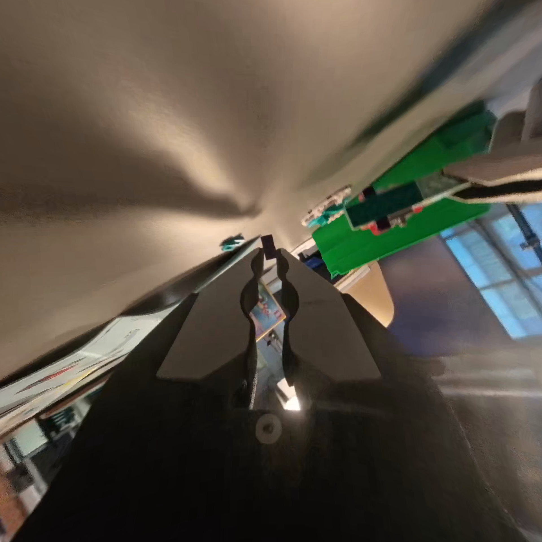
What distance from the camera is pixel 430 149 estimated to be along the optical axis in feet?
0.843

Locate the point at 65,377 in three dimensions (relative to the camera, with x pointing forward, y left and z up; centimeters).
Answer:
(22.8, 20.6, -10.6)

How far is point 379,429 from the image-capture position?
0.050 meters

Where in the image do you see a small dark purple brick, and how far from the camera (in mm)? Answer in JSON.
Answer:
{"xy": [269, 246], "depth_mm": 152}

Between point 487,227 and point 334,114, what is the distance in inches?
122.27

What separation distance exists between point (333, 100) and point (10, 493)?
17.824 feet

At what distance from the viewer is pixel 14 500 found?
9.914 ft

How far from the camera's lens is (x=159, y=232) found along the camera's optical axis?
0.285ft

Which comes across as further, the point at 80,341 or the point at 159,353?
the point at 80,341

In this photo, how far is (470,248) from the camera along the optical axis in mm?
2448

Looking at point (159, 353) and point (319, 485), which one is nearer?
point (319, 485)

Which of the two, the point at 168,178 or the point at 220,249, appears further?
the point at 220,249

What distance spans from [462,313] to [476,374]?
1445 millimetres

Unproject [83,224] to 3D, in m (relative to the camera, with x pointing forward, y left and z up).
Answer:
(0.059, 0.049, 0.012)

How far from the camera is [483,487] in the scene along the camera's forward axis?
4.5 centimetres

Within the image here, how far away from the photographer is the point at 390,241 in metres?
0.338

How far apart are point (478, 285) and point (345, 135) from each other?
3.340 meters

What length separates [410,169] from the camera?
0.282 m
